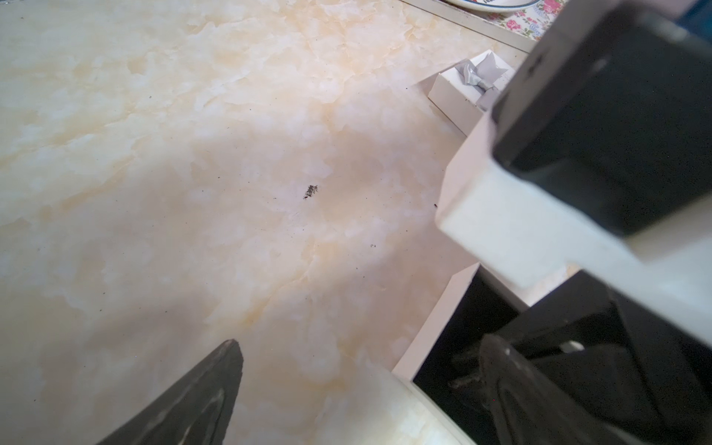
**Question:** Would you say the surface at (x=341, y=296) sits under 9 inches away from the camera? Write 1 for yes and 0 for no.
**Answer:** 1

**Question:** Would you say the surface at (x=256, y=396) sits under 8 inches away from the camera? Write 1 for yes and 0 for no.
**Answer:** 1

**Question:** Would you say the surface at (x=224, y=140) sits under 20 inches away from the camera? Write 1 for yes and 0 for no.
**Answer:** 1

